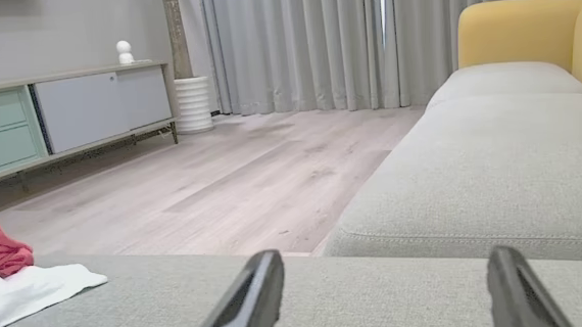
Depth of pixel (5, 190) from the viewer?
2.64 meters
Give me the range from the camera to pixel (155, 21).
3.74 meters
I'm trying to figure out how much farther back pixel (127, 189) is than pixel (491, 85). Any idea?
0.69 meters
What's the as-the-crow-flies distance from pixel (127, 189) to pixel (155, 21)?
1.71 meters
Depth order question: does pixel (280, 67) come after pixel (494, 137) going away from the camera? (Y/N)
Y
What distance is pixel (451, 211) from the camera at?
0.65 meters
